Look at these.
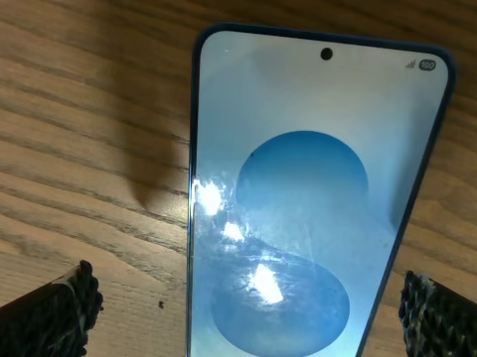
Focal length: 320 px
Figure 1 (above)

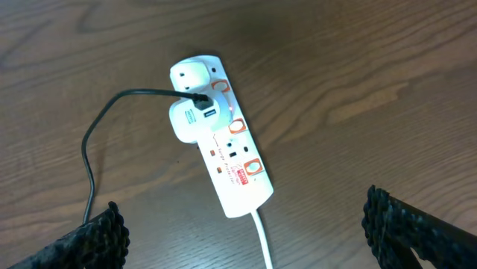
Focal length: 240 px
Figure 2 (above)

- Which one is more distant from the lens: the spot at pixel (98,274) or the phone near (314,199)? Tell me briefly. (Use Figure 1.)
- The spot at pixel (98,274) is the farther one.
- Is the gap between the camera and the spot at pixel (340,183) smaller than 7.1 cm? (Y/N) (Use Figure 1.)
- N.
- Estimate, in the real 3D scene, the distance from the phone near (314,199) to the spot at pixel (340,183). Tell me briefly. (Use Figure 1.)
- Estimated: 1.0 cm.
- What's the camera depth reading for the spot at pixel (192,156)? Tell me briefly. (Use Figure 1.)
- It's 10.5 cm away.
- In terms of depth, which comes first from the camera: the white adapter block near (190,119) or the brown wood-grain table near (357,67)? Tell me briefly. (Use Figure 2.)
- I'd say the white adapter block.
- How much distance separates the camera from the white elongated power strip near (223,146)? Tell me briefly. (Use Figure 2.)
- Depth: 29.9 cm.
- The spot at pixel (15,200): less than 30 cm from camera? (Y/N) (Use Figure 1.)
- Y.
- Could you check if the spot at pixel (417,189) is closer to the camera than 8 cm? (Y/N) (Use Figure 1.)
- N.
